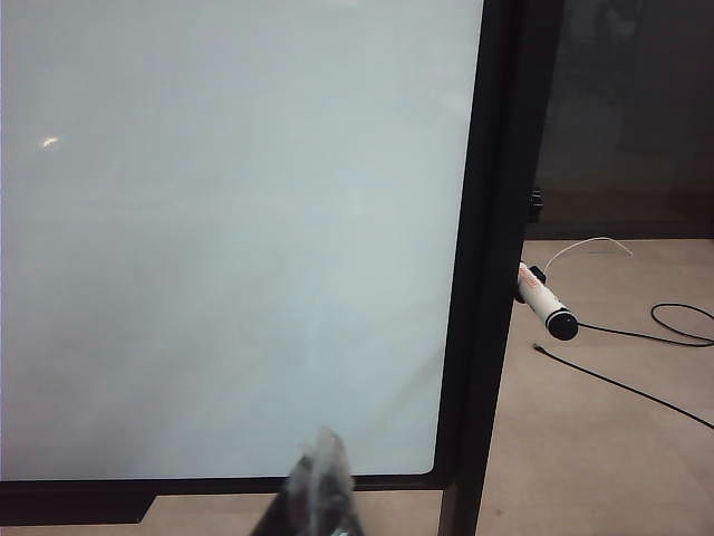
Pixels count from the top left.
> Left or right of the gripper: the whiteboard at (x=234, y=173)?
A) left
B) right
A)
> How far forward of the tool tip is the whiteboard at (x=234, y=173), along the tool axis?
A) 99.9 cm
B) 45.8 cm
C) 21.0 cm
C)
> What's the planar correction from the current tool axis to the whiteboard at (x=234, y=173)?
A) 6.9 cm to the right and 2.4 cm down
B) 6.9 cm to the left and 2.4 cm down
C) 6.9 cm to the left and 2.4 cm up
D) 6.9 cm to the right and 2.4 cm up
B)
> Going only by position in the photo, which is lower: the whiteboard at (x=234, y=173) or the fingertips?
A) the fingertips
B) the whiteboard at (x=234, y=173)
A)
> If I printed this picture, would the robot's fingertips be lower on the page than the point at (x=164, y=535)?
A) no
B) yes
A)
